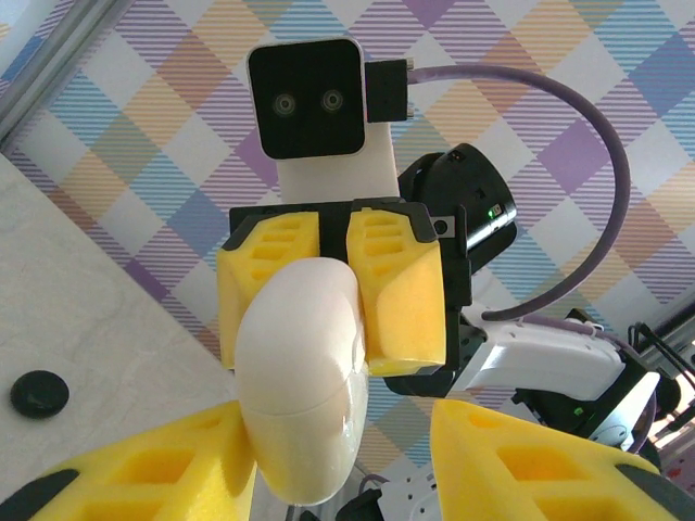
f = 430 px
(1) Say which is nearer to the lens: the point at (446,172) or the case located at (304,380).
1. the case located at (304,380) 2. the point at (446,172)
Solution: 1
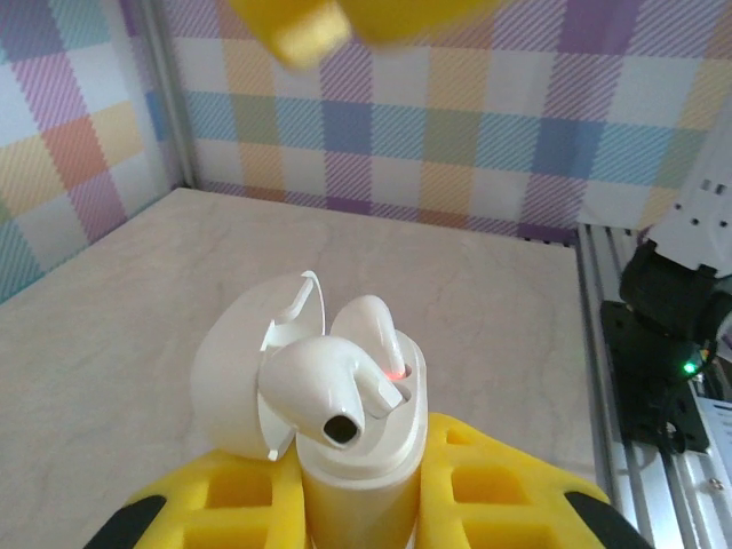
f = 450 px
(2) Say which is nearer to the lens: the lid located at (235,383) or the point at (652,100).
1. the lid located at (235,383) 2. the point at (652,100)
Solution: 1
